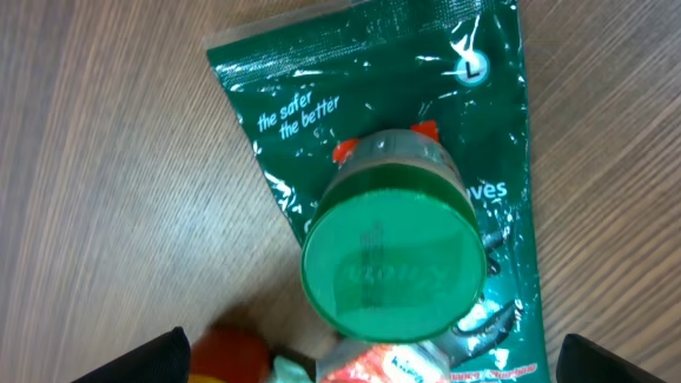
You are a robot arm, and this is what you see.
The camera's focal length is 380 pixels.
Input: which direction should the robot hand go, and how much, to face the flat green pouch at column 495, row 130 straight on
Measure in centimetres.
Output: 6.0 cm right, 2.9 cm up
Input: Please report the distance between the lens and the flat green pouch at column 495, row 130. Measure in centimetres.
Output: ~18.9 cm
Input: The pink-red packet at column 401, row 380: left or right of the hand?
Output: right
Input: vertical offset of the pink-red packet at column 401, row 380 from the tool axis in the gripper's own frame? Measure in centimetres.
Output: 11.9 cm down
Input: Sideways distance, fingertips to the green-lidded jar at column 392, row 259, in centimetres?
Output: 0.7 cm right
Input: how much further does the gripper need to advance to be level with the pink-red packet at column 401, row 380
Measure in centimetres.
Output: ~9.7 cm
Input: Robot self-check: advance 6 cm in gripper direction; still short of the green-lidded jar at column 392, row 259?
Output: no
